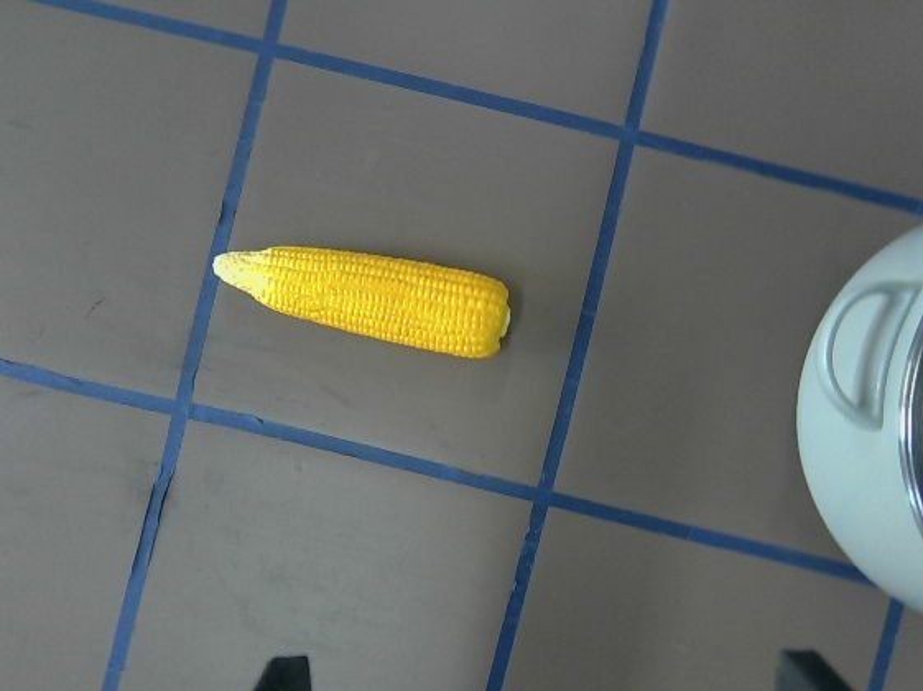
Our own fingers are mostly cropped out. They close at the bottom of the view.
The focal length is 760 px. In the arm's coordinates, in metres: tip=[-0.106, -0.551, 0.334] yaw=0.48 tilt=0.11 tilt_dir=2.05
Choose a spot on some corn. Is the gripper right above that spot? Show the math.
Corn: pixel (395, 300)
Going straight down, the gripper lands at: (498, 491)
Offset right in the picture ≈ -0.060 m
Offset up in the picture ≈ 0.118 m
Picture right, in the arm's axes = (cos(yaw), sin(yaw)) = (cos(0.48), sin(0.48)) = (0.887, 0.462)
Picture up, in the arm's axes = (-sin(yaw), cos(yaw)) = (-0.462, 0.887)
Move = offset right · picture right + offset up · picture up = -0.060 · (0.887, 0.462) + 0.118 · (-0.462, 0.887) = (-0.108, 0.077) m
New position = tip + move = (-0.106, -0.551) + (-0.108, 0.077) = (-0.214, -0.474) m
Distance to move = √((-0.108)² + 0.077²) = 0.133 m
Lined up (within 0.02 m)? 0.133 ≥ 0.02, so no
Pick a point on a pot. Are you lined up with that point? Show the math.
Pot: pixel (899, 385)
Going straight down, the gripper lands at: (498, 491)
Offset right in the picture ≈ 0.188 m
Offset up in the picture ≈ 0.063 m
Picture right, in the arm's axes = (cos(yaw), sin(yaw)) = (cos(0.48), sin(0.48)) = (0.887, 0.462)
Picture up, in the arm's axes = (-sin(yaw), cos(yaw)) = (-0.462, 0.887)
Move = offset right · picture right + offset up · picture up = 0.188 · (0.887, 0.462) + 0.063 · (-0.462, 0.887) = (0.138, 0.143) m
New position = tip + move = (-0.106, -0.551) + (0.138, 0.143) = (0.032, -0.408) m
Distance to move = √(0.138² + 0.143²) = 0.199 m
Lined up (within 0.02 m)? 0.199 ≥ 0.02, so no
